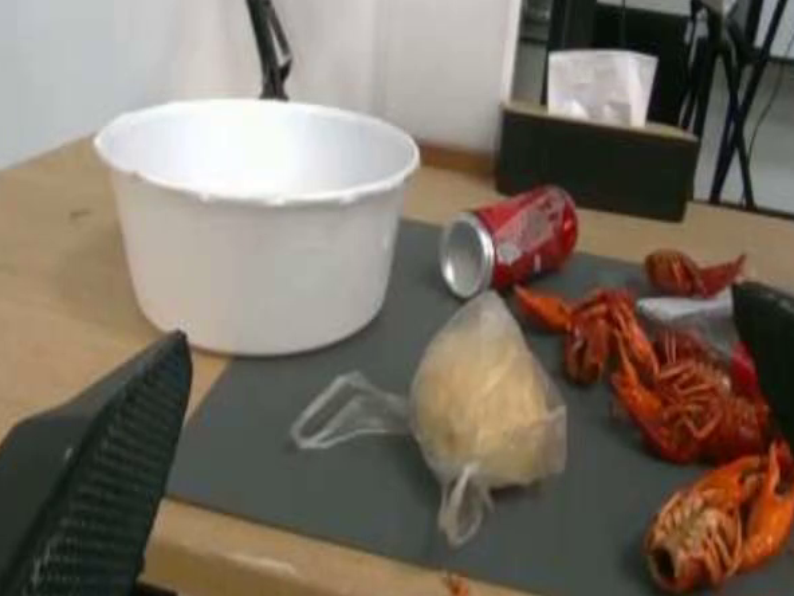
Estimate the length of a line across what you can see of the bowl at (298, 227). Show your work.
Actual size ~ 18.5 cm
Edge pixels: (121, 227), (396, 227)
Apparent size = 396 - 121 = 275 px
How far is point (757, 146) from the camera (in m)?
2.755
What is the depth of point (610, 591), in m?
0.303
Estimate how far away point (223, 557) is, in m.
0.308
